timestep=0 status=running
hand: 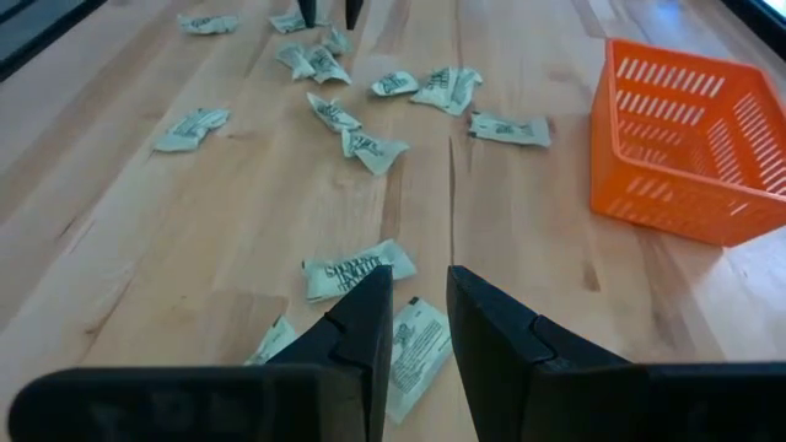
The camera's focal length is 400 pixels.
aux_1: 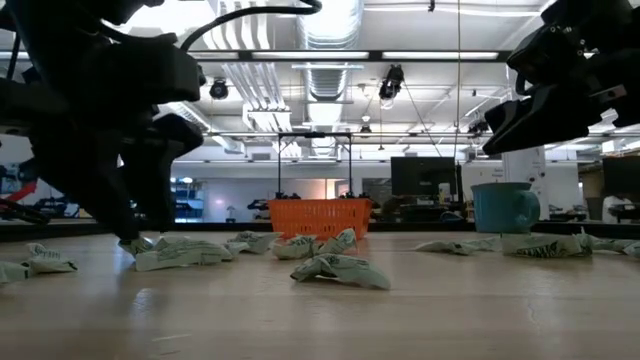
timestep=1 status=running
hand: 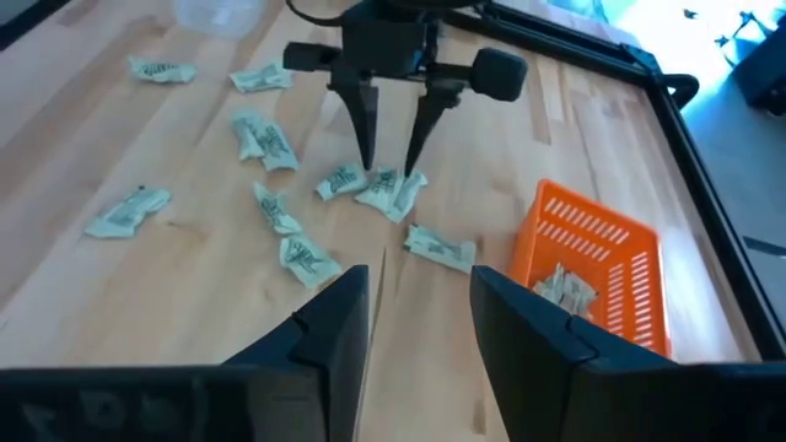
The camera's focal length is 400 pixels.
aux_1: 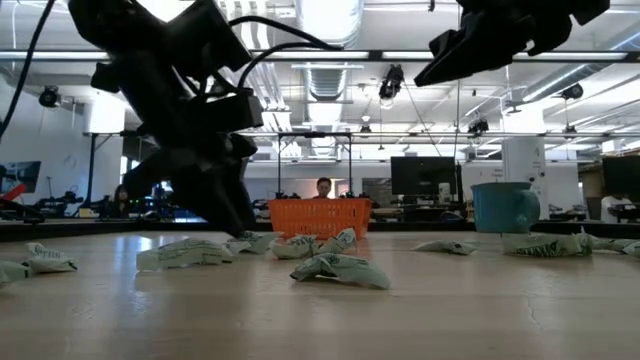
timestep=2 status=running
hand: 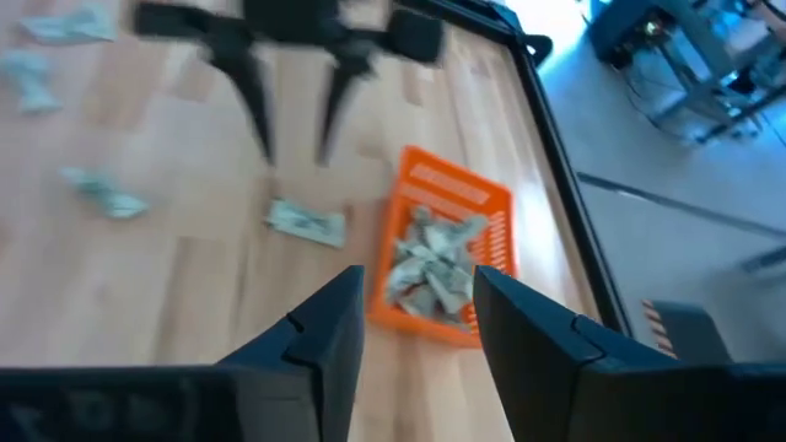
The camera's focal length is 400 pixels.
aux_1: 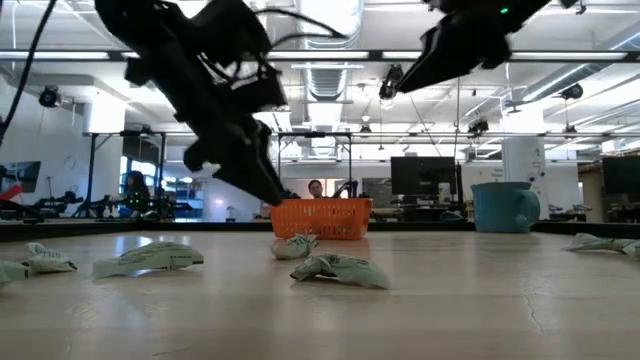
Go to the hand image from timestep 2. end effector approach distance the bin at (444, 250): 21.3 cm.
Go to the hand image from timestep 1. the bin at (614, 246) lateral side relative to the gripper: Right.
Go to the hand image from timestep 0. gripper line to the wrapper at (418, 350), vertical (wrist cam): 7.5 cm down.
